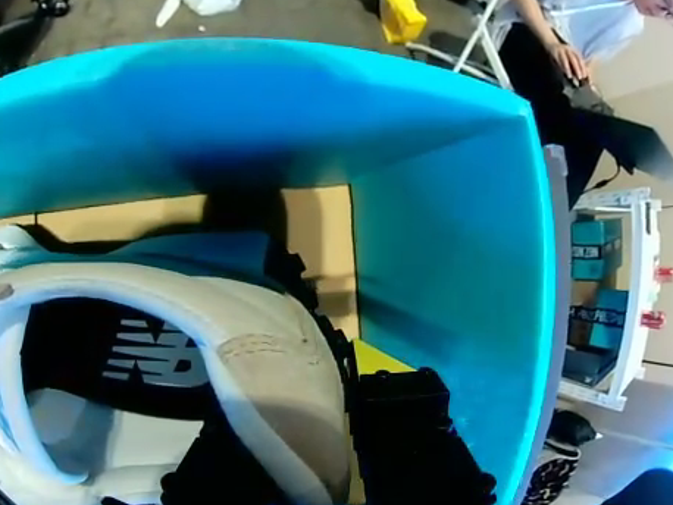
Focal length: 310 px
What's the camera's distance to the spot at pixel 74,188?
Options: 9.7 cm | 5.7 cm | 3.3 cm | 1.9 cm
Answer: 9.7 cm
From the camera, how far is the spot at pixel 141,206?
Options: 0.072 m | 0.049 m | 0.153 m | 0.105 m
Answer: 0.153 m
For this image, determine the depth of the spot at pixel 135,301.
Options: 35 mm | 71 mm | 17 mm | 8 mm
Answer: 71 mm
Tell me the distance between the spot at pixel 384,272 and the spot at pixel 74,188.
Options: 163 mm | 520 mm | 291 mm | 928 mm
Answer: 163 mm
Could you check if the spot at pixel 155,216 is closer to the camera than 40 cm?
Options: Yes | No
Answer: Yes
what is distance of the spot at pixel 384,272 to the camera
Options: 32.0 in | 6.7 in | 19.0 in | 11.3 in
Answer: 6.7 in
